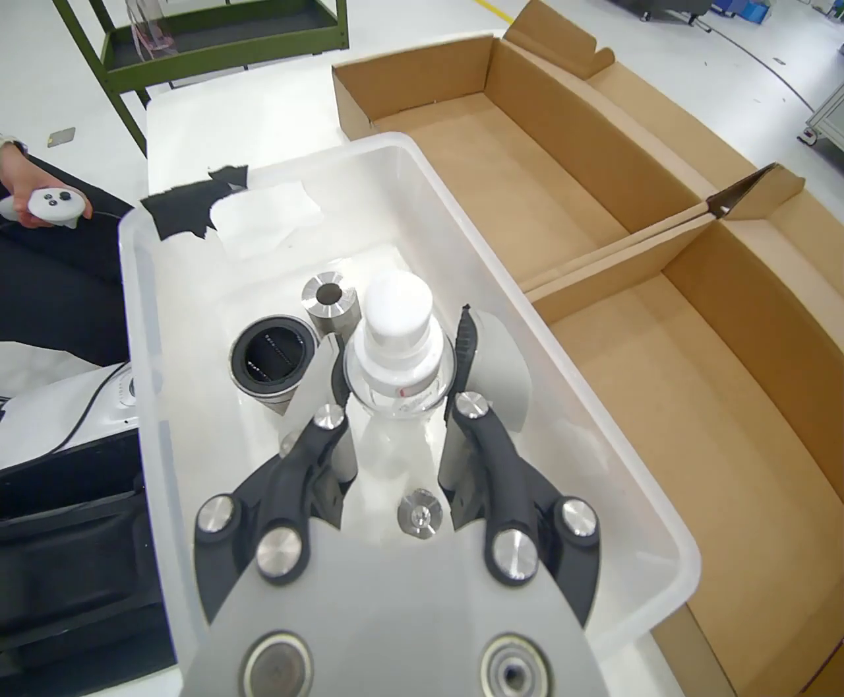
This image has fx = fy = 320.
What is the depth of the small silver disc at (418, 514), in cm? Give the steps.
Physical span ~ 2.5 cm
Endpoints: (410, 534), (429, 492)
Span in pixels = sqrt((429 - 410)**2 + (534 - 492)**2) = 46 px
Distance from the camera = focal length * physical span / span in pixels = 320 * 2.5 / 46 = 17.4 cm
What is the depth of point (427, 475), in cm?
21.5
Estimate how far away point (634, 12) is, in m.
2.268
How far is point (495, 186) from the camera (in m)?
0.333
